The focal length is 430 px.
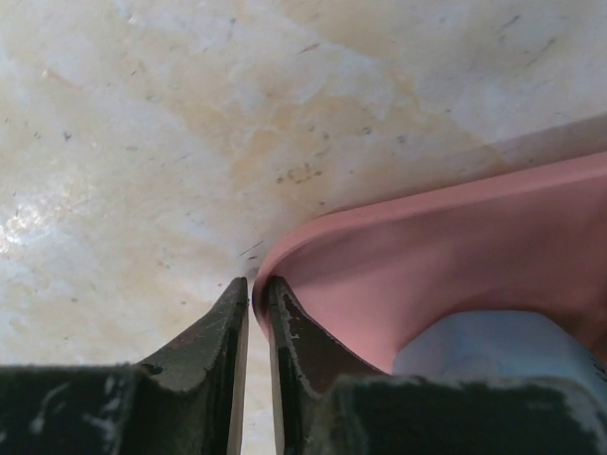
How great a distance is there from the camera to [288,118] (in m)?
0.116

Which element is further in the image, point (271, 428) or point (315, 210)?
point (271, 428)

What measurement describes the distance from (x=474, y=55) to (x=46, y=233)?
14.0 centimetres

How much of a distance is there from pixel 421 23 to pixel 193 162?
69 mm

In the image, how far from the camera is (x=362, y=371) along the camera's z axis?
7.6 cm

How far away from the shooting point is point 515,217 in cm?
13.5

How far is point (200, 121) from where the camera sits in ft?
0.379

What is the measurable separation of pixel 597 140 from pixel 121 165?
0.134m

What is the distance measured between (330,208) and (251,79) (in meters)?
0.046

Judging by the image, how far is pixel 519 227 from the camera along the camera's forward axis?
137 mm

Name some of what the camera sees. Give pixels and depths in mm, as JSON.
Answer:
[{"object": "light blue cup", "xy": [494, 348], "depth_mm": 146}]

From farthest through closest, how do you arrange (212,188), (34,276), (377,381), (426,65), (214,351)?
(34,276) → (212,188) → (426,65) → (214,351) → (377,381)

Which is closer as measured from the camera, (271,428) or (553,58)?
(553,58)

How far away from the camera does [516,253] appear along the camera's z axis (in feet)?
0.472

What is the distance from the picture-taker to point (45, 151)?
120mm

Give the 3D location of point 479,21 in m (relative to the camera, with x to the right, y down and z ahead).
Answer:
(0.041, -0.048, 0.103)

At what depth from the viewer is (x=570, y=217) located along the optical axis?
0.440 feet

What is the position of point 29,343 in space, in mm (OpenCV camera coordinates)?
(-119, 50, 176)
